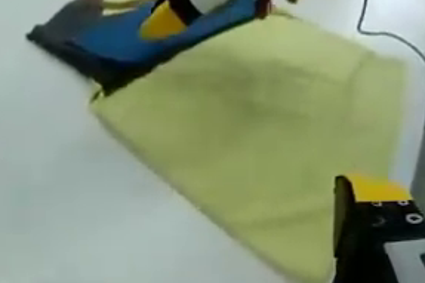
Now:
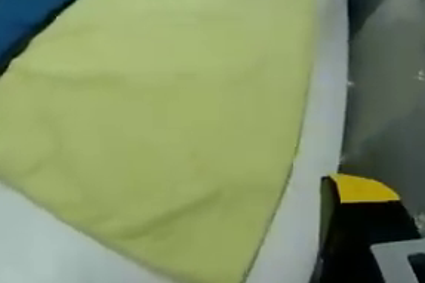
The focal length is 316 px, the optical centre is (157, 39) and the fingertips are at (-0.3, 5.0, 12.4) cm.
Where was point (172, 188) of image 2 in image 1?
[282, 199]
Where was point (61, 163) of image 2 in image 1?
[192, 157]
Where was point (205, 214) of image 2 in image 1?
[304, 224]
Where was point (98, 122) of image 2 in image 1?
[230, 134]
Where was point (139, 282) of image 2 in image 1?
[246, 263]
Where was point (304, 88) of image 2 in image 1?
[387, 155]
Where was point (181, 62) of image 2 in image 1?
[298, 109]
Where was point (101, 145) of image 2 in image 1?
[230, 152]
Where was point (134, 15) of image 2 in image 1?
[264, 61]
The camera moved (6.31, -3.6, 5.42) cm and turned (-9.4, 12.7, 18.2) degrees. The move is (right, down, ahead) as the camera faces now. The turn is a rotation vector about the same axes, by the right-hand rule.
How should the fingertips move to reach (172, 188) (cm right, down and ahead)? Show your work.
In image 1: (282, 199)
Lens distortion: significant, but it mostly cancels in the depth
Corrected for the turn = (282, 199) rotated by (9.4, -12.7, -18.2) degrees = (233, 100)
Shift in y = 100 - 188 = -88 px
Pixels from centre = 100 - 39 = 61 px
Depth = (focal length * move down - pixels from centre * move ahead) / shift = (316 * (-3.6) - 61 * 5.42) / (-88) = (-1137.6 - 330.62) / (-88) = -1468.22 / (-88) = 16.7 cm
Right of the camera: about 0.9 cm
Down from the camera: about 8.6 cm
Offset = (right, down, depth) - fingertips = (0.9, 8.6, 16.7) - (-0.3, 5.0, 12.4) = (1.2, 3.6, 4.3) cm
If I closed now, would that point be between the fingertips? no
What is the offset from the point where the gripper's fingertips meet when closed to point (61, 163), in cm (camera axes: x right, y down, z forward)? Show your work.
In image 1: (192, 157)
Lens distortion: too large to triangulate
Depth by eye: about 19.3 cm
Right of the camera: about -6.4 cm
Down from the camera: about 8.4 cm
Offset = (right, down, depth) - fingertips = (-6.4, 8.4, 19.3) - (-0.3, 5.0, 12.4) = (-6.1, 3.4, 6.9) cm
If I closed now, would that point be between the fingertips? no
